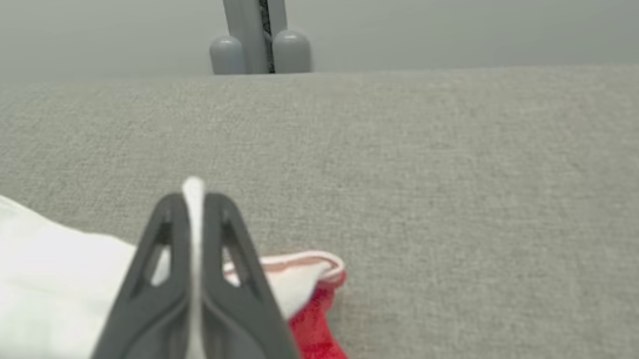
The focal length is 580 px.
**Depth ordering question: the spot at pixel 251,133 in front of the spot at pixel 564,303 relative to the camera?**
No.

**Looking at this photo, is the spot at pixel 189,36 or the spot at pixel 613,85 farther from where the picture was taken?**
The spot at pixel 189,36.

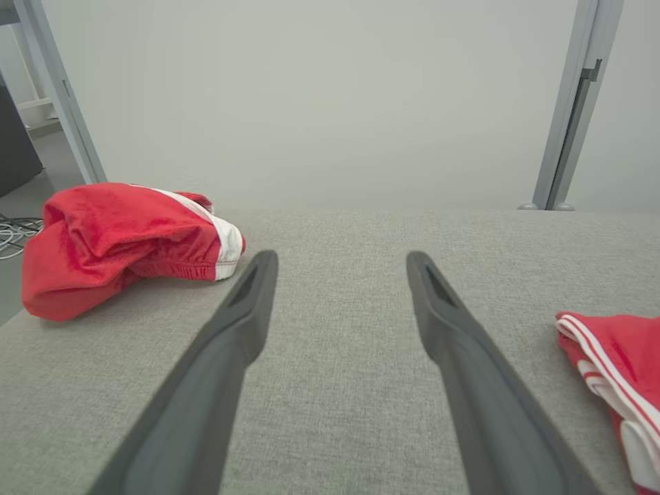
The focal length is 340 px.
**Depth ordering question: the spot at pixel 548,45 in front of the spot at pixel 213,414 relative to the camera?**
No.

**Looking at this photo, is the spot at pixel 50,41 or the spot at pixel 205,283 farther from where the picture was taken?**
The spot at pixel 50,41.

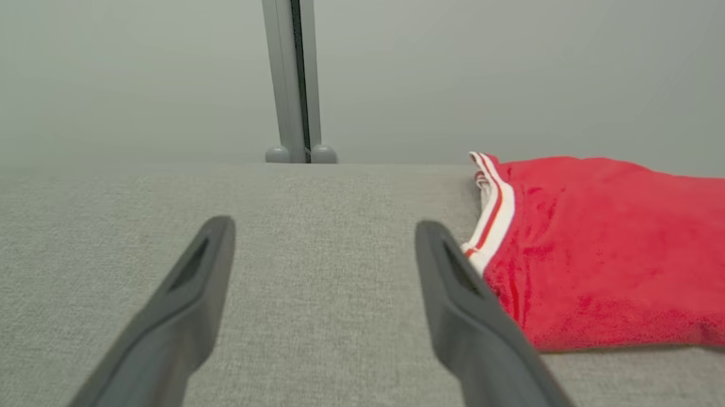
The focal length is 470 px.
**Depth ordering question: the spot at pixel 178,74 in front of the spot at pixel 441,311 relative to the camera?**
No.

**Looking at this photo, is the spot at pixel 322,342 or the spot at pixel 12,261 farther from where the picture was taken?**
The spot at pixel 12,261.

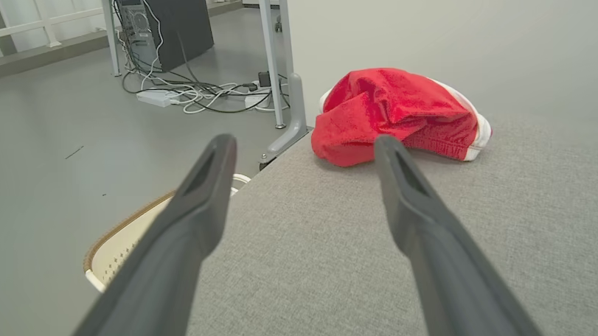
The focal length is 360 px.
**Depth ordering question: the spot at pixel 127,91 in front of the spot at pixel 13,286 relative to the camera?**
No.

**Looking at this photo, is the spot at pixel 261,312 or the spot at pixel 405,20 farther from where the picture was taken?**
The spot at pixel 405,20.

